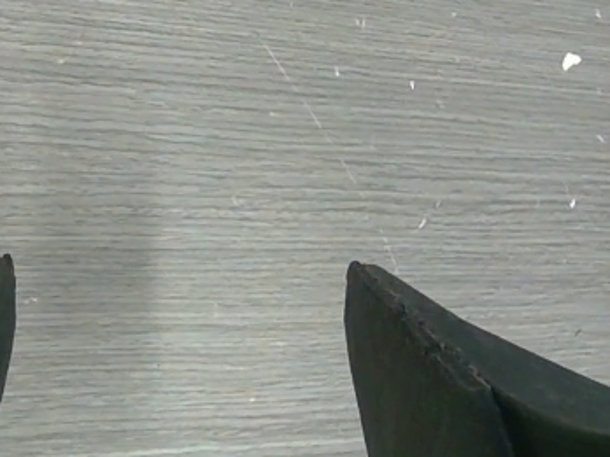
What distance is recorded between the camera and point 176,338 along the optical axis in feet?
0.900

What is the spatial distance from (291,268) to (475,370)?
20.1 centimetres

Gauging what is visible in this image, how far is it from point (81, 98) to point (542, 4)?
0.207 m

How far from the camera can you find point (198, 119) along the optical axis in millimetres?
276

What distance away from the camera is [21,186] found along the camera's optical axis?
0.248m

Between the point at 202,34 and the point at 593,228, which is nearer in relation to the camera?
the point at 202,34

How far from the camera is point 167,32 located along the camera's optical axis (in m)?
0.269

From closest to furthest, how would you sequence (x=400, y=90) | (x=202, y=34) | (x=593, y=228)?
(x=202, y=34) → (x=400, y=90) → (x=593, y=228)

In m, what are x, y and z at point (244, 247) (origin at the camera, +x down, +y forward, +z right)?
(0.007, 0.285, -0.024)

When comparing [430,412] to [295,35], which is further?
[295,35]

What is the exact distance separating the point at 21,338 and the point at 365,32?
0.176 metres

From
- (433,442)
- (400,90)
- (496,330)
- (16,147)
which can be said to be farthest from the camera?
(496,330)

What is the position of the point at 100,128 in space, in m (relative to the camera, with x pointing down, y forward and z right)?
(-0.035, 0.260, -0.072)

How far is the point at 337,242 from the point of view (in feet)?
0.992

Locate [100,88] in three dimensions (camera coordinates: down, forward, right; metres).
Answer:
(-0.050, 0.259, -0.072)

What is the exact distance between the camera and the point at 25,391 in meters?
0.251

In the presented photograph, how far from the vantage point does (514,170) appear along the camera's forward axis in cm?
33.9

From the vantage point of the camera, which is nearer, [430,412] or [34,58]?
[430,412]

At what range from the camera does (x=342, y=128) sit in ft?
0.991

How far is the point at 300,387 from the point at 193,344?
0.155 ft

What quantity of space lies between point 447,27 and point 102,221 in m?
0.165

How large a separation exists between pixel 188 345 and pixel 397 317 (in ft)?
0.559

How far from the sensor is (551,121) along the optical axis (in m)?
0.347
